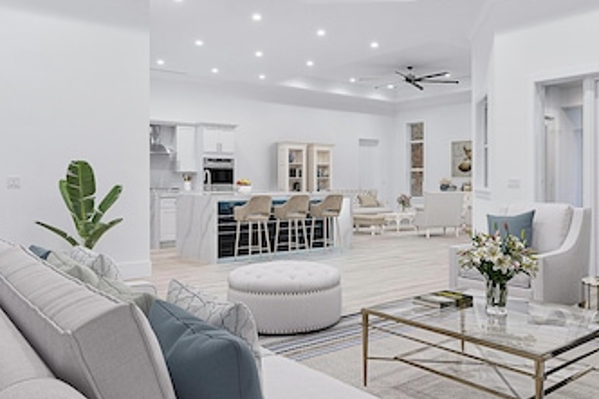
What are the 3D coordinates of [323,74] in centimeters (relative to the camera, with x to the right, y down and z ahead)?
(52, -249, 1142)

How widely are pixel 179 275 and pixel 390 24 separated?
4167mm

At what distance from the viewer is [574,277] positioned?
430cm

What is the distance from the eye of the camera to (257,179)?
11.9 meters

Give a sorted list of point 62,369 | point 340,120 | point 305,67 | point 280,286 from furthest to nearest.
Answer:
1. point 340,120
2. point 305,67
3. point 280,286
4. point 62,369

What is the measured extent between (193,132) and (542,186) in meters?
6.94

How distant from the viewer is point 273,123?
12171 millimetres

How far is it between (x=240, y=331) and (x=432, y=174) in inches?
490

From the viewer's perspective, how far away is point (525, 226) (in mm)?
4581

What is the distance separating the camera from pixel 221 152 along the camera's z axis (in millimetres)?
11201

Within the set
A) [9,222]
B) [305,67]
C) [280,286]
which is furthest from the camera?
[305,67]

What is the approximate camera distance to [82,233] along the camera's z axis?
17.9 ft

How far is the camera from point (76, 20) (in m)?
5.77

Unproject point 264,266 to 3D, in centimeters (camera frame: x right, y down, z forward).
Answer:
(-25, 50, 435)

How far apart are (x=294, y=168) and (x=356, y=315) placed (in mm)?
8048

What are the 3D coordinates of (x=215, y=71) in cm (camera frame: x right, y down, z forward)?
(-150, -235, 1065)

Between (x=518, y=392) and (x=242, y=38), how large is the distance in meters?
6.88

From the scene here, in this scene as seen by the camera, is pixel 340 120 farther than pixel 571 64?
Yes

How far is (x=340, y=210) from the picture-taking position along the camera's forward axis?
8.55 m

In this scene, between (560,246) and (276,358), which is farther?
(560,246)

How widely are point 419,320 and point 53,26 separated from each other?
4646mm

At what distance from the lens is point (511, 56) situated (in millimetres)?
6089
